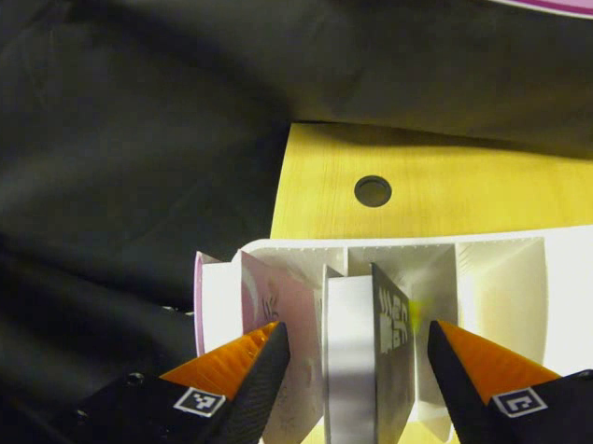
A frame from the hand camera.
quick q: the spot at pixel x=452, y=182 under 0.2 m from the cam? no
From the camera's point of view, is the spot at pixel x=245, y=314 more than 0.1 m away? yes
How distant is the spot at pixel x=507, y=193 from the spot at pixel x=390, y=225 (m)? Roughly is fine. 0.19 m
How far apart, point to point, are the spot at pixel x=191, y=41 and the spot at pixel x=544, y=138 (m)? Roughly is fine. 0.46 m
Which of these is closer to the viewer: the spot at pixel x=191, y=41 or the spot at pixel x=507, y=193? the spot at pixel x=191, y=41
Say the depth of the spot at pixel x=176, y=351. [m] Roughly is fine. 0.52 m
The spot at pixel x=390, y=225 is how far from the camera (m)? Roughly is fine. 0.37 m
